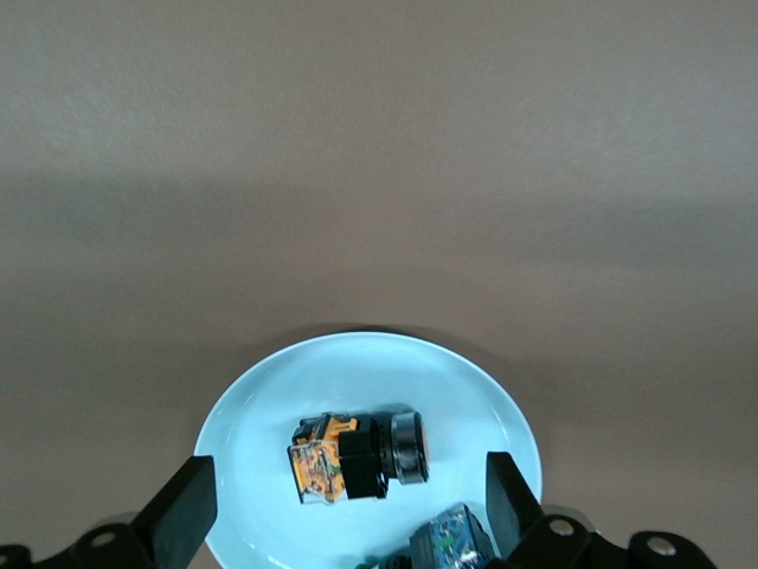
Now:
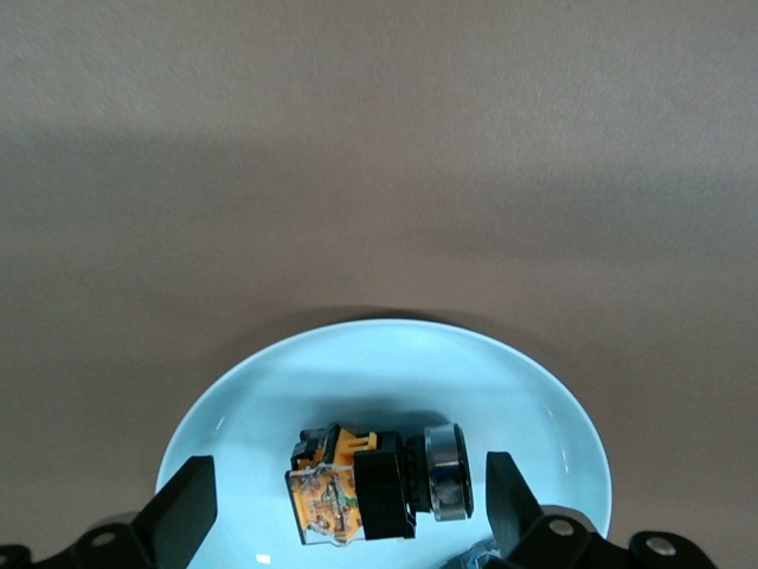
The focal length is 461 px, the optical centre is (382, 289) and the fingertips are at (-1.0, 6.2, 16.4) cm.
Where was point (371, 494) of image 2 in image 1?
[351, 464]
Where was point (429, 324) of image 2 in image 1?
[398, 336]
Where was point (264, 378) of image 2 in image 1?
[271, 379]
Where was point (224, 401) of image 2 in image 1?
[242, 395]
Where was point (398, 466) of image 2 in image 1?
[371, 442]
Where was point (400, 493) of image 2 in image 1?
[373, 463]
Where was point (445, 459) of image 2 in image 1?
[406, 437]
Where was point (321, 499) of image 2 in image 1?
[314, 467]
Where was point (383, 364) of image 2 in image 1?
[362, 367]
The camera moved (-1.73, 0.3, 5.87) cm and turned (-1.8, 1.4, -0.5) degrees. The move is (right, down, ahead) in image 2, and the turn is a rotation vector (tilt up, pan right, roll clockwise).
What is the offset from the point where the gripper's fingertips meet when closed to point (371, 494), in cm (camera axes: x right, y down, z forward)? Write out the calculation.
Same point in image 1: (351, 464)
Lens distortion: small
Corrected for the turn = (351, 464) rotated by (1.8, -1.4, 0.5) degrees = (339, 448)
Disparity in y = 448 - 494 = -46 px
Pixels from centre = 448 - 289 = 159 px
Depth = (focal length × move down - pixels from centre × move ahead) / disparity = (461 × 0.3 - 159 × 5.87) / (-46) = (138.3 - 933.33) / (-46) = -795.03 / (-46) = 17.3 cm
Right of the camera = (x - centre x) × depth / focal length = (371 - 382) × 17.3 / 461 = -0.4 cm
Down from the camera = (y - centre y) × depth / focal length = (494 - 289) × 17.3 / 461 = 7.7 cm
Offset = (right, down, depth) - fingertips = (-0.4, 7.7, 17.3) - (-1.0, 6.2, 16.4) = (0.6, 1.5, 0.9) cm
Is that point where the fingertips would close? maybe
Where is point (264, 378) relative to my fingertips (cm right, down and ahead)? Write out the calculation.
Same point in image 1: (271, 379)
Lens distortion: small, but the parallax is too slight for a reliable depth
Depth ≈ 18.2 cm
Right of the camera = (x - centre x) × depth / focal length = (264 - 382) × 18.2 / 461 = -4.7 cm
Down from the camera = (y - centre y) × depth / focal length = (378 - 289) × 18.2 / 461 = 3.5 cm
Offset = (right, down, depth) - fingertips = (-4.7, 3.5, 18.2) - (-1.0, 6.2, 16.4) = (-3.7, -2.7, 1.8) cm
Is that point where the fingertips would close? no
